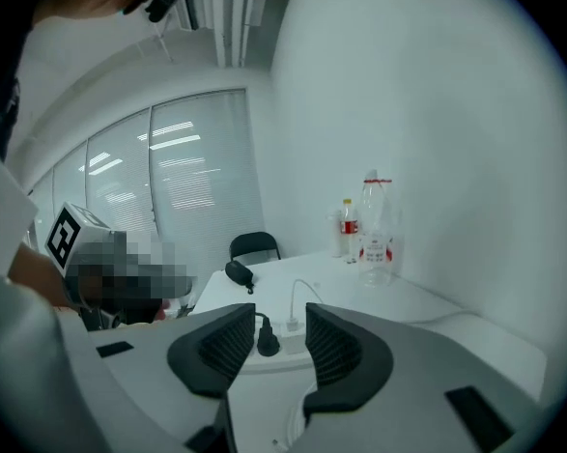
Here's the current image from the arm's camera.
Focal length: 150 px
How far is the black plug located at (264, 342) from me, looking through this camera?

Approximately 0.19 m

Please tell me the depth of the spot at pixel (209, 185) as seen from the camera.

Approximately 1.30 m

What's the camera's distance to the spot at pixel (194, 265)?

Approximately 1.33 m

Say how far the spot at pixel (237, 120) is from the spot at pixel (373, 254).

Approximately 1.67 m

